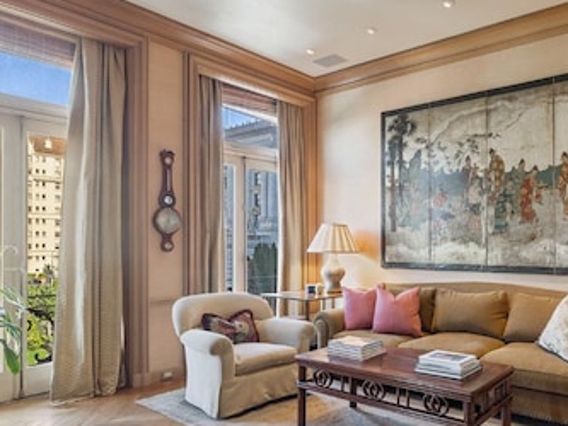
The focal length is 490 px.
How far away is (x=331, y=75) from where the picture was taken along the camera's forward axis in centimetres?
564

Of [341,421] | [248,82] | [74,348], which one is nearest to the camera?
[341,421]

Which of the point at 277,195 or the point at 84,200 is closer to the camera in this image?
the point at 84,200

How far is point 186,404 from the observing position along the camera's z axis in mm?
3880

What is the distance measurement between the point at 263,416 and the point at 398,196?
2.55 m

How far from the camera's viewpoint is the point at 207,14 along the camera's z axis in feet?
14.6

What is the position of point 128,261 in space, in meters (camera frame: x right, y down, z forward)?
(-1.28, 0.44, 4.56)

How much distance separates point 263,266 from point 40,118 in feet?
8.12

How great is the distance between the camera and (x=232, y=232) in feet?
18.2

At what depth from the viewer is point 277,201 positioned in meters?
5.74

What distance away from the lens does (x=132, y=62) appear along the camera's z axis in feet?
15.3

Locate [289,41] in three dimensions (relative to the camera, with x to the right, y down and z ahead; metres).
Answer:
(0.09, -1.62, 4.86)

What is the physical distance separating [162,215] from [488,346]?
9.87 feet

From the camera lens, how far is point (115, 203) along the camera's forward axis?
4496mm

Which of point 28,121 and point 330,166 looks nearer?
point 28,121

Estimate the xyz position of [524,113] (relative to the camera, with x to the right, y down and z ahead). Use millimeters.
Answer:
(2092, -876, 3999)

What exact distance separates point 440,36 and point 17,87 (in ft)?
11.6

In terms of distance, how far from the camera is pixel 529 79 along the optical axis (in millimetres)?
4019

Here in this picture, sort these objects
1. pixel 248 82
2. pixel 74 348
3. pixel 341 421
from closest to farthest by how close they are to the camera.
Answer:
1. pixel 341 421
2. pixel 74 348
3. pixel 248 82

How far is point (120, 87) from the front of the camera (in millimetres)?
4602

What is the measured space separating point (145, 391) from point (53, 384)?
2.18 feet

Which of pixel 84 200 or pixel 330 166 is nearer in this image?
pixel 84 200

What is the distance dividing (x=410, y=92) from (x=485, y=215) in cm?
156
